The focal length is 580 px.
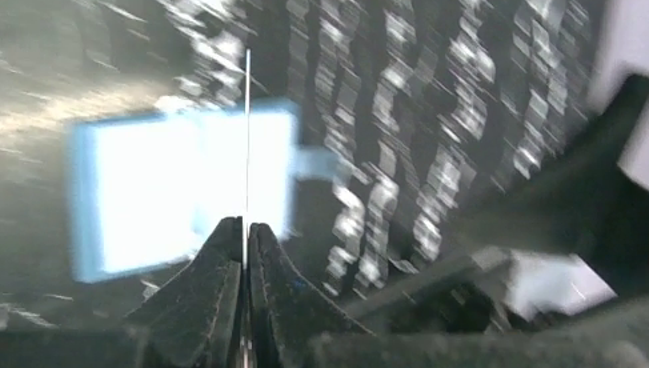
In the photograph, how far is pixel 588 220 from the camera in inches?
12.21

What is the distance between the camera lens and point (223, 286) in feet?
0.319

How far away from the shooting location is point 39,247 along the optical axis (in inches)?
12.75

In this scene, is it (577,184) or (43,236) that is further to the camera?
(43,236)

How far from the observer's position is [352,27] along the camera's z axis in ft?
1.386

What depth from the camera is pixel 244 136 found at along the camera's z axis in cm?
39.1

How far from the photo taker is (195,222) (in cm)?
38.8

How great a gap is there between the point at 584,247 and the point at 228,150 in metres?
0.218

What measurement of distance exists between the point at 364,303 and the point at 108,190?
0.280 metres

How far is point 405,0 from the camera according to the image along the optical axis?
0.448 meters

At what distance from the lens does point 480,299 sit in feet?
2.127

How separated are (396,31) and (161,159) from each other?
8.28 inches

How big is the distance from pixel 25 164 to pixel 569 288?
2.137 ft

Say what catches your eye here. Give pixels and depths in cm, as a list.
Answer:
- thin credit card (245, 106): 38.4 cm

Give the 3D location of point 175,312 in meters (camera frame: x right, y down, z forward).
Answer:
(-0.022, 0.019, 0.084)

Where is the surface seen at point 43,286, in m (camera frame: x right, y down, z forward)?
(-0.171, 0.062, 0.334)

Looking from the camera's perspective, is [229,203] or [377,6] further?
[377,6]

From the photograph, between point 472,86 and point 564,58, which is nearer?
point 472,86
